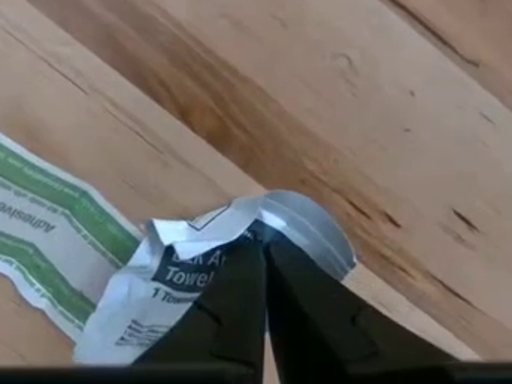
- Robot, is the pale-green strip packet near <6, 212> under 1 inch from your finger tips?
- no
